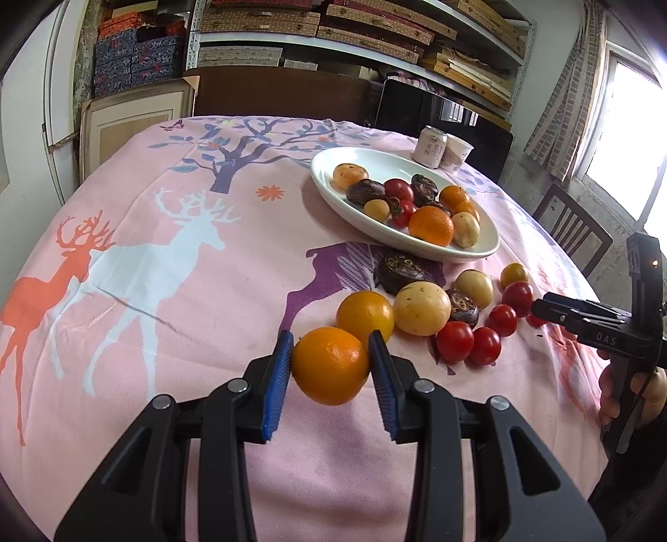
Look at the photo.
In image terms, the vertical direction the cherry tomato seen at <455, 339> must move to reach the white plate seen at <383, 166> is up.
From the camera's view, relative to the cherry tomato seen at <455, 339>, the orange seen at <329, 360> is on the left.
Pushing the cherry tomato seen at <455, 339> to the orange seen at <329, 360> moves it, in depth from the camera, closer
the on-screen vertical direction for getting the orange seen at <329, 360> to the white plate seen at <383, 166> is up
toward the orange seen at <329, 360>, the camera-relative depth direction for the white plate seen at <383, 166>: closer
